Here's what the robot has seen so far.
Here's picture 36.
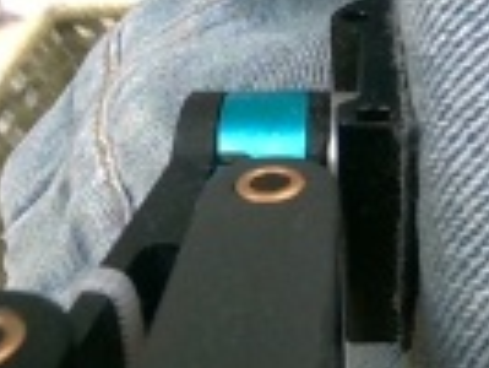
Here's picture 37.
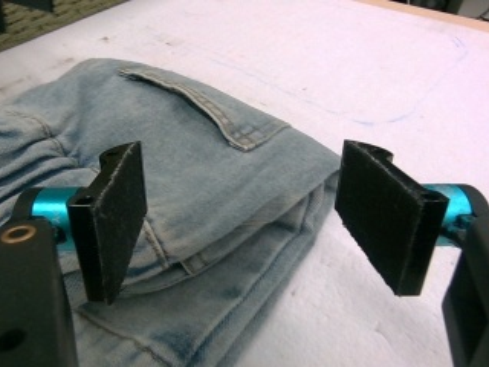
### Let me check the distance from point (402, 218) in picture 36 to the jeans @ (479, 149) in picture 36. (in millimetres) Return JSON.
{"answer_mm": 12}

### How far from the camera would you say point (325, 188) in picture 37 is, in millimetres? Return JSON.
{"answer_mm": 184}

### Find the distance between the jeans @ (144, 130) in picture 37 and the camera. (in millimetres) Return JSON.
{"answer_mm": 166}

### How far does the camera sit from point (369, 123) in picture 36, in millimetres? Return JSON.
{"answer_mm": 84}

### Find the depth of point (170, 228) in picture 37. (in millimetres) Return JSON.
{"answer_mm": 127}

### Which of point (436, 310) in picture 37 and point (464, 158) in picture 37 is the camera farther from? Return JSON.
{"answer": "point (464, 158) in picture 37"}

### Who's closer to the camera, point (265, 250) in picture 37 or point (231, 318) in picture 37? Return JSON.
{"answer": "point (231, 318) in picture 37"}

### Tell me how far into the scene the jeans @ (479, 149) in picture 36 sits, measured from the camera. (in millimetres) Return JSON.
{"answer_mm": 86}

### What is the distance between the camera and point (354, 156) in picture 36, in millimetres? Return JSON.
{"answer_mm": 85}

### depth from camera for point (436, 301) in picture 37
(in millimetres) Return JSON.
{"answer_mm": 159}

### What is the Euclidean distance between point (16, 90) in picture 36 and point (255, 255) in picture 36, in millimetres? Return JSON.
{"answer_mm": 252}

